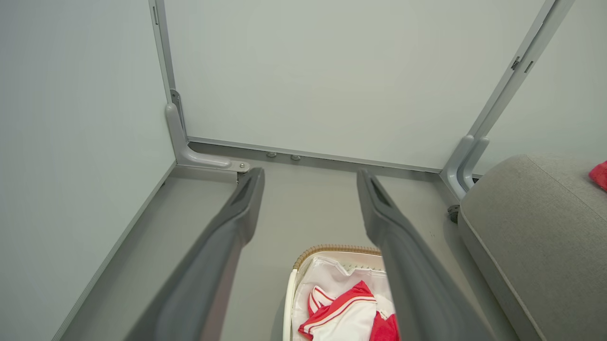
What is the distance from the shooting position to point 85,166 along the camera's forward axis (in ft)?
1.130

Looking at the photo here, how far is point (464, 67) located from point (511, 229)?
45.0cm

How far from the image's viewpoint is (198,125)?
0.741 metres

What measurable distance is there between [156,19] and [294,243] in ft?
1.986

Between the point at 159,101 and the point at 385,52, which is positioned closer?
the point at 159,101

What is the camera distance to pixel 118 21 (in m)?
0.367

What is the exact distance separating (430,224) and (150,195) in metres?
0.810

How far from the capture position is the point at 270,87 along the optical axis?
26.51 inches

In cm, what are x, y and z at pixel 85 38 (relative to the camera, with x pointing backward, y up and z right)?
(-30.9, 17.7, -31.1)

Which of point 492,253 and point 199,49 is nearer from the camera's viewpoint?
point 492,253

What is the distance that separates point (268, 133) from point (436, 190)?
26.44 inches

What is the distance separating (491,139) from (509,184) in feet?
1.178

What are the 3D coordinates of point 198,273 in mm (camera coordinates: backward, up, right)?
(-61, -30, -28)

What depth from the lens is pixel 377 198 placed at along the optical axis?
8.6cm

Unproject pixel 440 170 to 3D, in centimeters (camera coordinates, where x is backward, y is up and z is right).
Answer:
(-86.9, -3.2, 51.9)

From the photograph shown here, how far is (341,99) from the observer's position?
2.291 ft

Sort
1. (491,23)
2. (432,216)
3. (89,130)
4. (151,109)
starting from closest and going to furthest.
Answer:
(89,130), (151,109), (491,23), (432,216)

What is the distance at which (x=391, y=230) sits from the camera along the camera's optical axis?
7.4 cm

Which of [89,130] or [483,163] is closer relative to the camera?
[89,130]

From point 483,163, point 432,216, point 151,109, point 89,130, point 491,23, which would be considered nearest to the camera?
point 89,130

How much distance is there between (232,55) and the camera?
2.033 feet

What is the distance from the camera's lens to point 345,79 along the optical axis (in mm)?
664

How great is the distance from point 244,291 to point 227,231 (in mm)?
506
